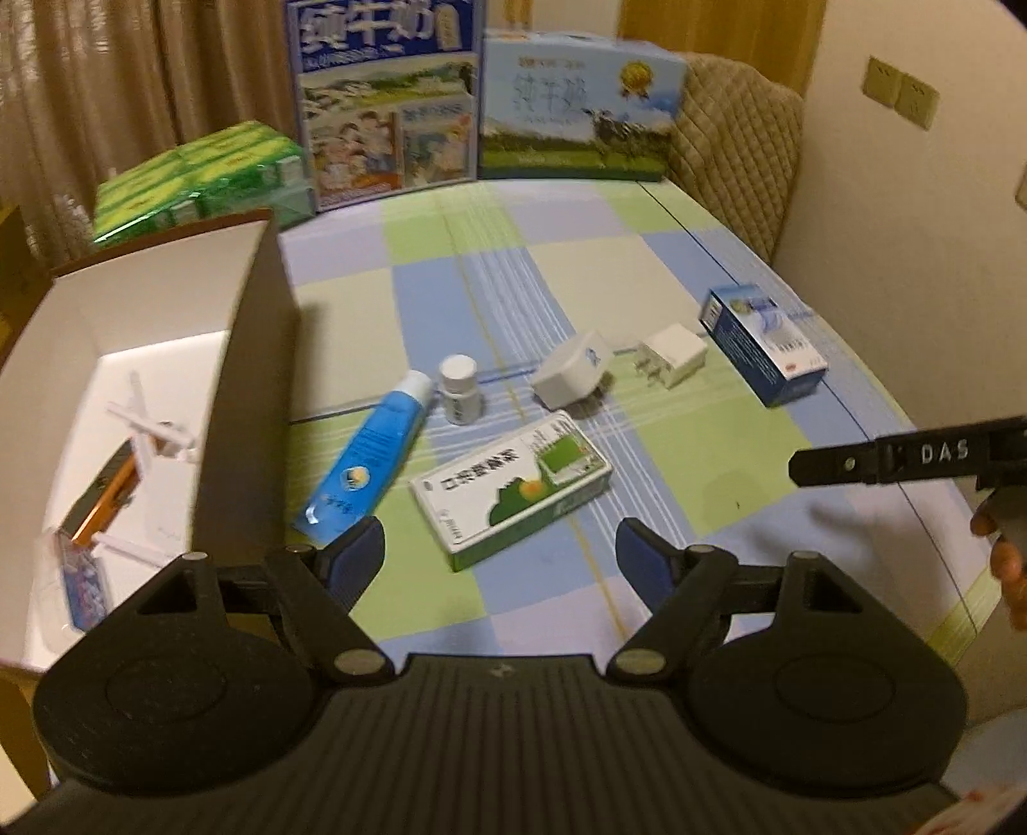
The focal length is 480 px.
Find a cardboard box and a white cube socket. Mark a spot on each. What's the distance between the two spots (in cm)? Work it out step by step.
Cardboard box: pixel (768, 349), depth ≈ 36.0 cm
White cube socket: pixel (576, 367), depth ≈ 32.5 cm
Offset in the image plane ≈ 17.7 cm
Depth offset = 36.0 − 32.5 = 3.5 cm
Distance = √(offset in the image plane² + depth offset²) = √(17.7² + 3.5²) = 18.0 cm
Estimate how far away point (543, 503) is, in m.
0.276
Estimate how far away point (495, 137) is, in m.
0.555
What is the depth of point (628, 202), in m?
0.589
